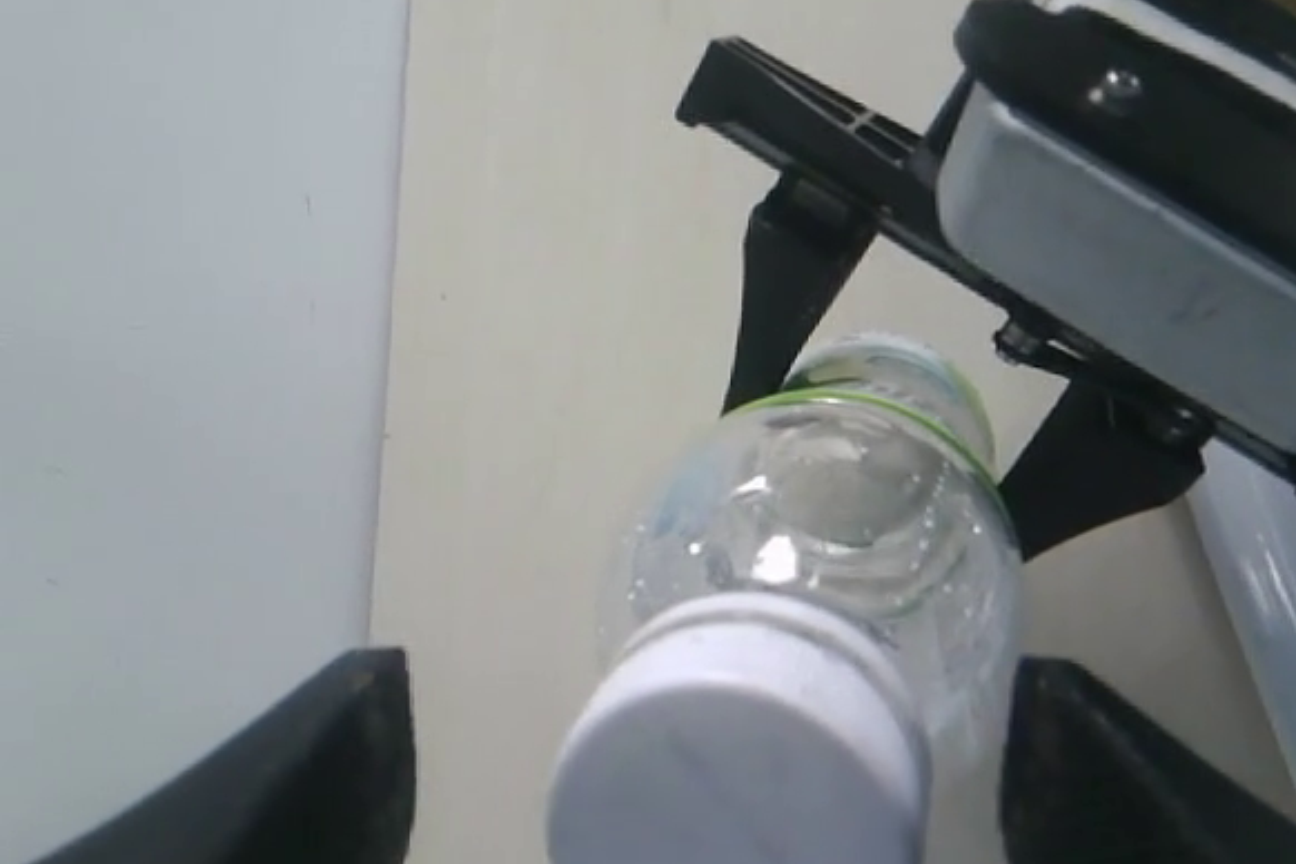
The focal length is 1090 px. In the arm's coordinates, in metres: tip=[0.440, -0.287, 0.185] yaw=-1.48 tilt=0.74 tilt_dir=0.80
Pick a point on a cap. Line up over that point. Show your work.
Cap: pixel (735, 838)
Going straight down, the gripper lands at: (722, 735)
Offset right in the image ≈ 0.009 m
Offset up in the image ≈ -0.008 m
Image right, in the arm's axes = (cos(yaw), sin(yaw)) = (cos(-1.48), sin(-1.48)) = (0.091, -0.996)
Image up, in the arm's axes = (-sin(yaw), cos(yaw)) = (0.996, 0.091)
Move = offset right * image right + offset up * image up = 0.009 * (0.091, -0.996) + (-0.008) * (0.996, 0.091) = (-0.007, -0.010) m
New position = tip + move = (0.440, -0.287) + (-0.007, -0.010) = (0.433, -0.297) m
Length of the move = sqrt((-0.007)^2 + (-0.010)^2) = 0.012 m
Lined up before the move (within 0.02 m)? 0.012 < 0.02, so yes
